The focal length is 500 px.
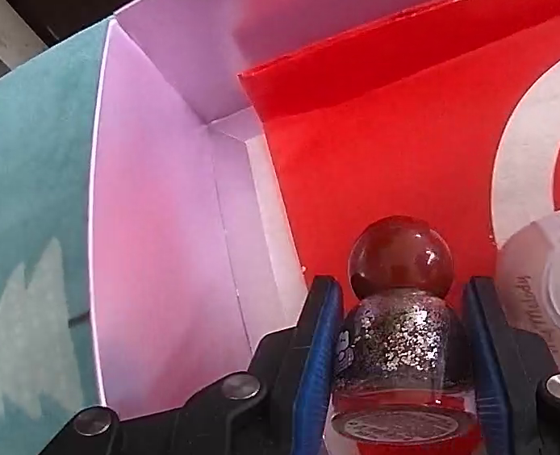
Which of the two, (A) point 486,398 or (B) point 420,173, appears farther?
(B) point 420,173

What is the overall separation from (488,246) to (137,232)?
10.0cm

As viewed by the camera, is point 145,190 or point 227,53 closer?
point 145,190

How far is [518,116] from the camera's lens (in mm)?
148

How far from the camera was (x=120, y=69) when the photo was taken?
0.139 meters

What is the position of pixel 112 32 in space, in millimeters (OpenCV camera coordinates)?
(-54, -56, 138)

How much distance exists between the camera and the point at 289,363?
0.287 feet

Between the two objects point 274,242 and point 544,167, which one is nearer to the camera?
point 544,167

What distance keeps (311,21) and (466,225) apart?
8.3cm

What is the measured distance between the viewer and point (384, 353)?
0.305 ft

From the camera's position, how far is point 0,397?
0.636 ft

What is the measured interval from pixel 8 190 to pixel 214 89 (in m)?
0.139

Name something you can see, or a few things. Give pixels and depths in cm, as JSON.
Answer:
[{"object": "tray", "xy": [162, 167], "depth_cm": 15.0}]

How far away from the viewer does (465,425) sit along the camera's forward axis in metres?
0.095

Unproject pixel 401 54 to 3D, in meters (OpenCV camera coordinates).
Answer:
(0.040, -0.059, 0.159)

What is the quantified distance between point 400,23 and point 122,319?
0.396 ft

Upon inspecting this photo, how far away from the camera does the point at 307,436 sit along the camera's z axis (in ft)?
0.254

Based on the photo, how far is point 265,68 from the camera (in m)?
0.158
